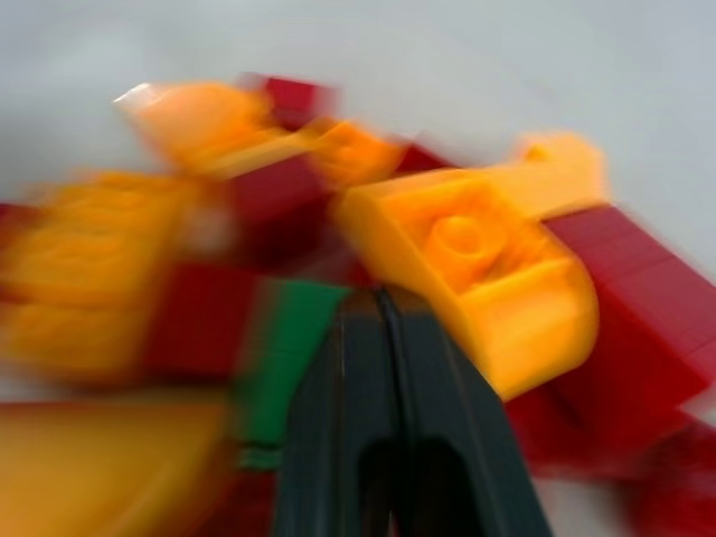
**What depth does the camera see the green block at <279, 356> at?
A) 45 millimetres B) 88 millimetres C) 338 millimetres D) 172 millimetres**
B

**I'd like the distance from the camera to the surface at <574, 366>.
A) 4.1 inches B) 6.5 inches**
A

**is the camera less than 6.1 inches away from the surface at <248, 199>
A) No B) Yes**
B

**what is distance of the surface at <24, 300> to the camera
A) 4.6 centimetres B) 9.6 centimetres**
B

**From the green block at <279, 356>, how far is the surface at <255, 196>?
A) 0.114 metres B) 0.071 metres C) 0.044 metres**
C

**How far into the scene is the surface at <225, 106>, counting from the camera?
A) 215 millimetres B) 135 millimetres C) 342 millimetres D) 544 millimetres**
B

